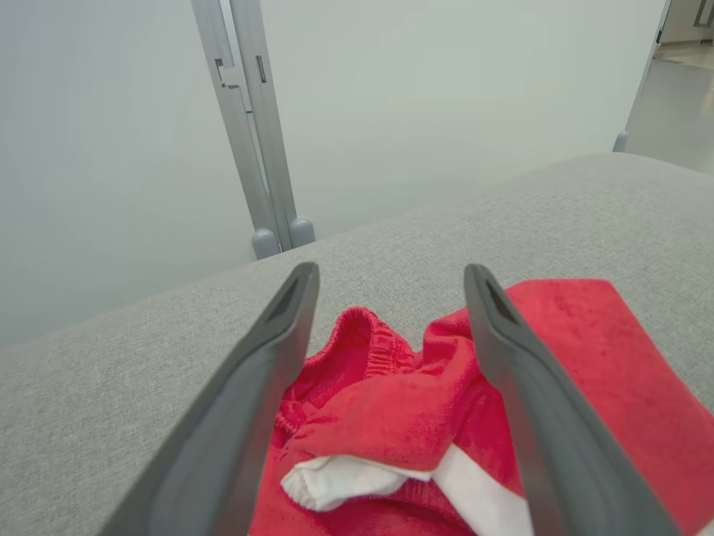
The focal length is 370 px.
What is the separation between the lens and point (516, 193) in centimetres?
42.3

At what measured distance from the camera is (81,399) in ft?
0.75

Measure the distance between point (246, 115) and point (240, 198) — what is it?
0.415 ft

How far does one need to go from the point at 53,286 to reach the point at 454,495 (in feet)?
1.99

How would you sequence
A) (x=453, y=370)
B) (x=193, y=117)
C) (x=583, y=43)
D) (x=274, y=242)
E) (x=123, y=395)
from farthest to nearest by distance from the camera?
(x=583, y=43) > (x=274, y=242) > (x=193, y=117) > (x=123, y=395) > (x=453, y=370)

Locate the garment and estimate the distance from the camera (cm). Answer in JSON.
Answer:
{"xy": [387, 401], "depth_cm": 13.6}

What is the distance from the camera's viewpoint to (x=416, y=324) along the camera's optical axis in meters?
0.25

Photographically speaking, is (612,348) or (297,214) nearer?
(612,348)

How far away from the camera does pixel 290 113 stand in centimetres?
54.5

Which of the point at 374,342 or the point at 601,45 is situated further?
the point at 601,45

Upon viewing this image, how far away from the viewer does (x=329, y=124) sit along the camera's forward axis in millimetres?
579

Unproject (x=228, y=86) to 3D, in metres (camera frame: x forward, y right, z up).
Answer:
(0.490, -0.174, 0.246)

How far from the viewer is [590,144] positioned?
90.8cm

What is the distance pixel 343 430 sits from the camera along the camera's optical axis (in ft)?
0.42

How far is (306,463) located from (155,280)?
0.54m

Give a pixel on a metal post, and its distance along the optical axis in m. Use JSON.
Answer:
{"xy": [253, 126], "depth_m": 0.534}

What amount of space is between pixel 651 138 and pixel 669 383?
2.12 meters

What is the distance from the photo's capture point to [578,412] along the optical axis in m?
0.06

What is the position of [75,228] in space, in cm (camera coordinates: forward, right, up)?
(49.6, -37.7, 5.3)
